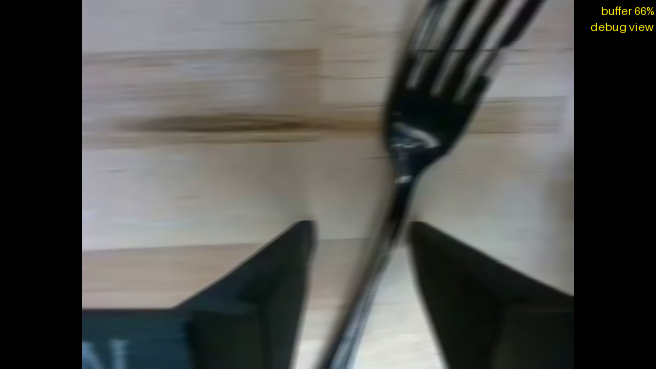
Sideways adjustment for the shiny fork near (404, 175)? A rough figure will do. right: 10 millimeters
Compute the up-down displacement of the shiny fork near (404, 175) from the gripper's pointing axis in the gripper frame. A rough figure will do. up: 23 millimeters
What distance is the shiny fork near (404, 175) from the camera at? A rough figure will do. 99 millimeters
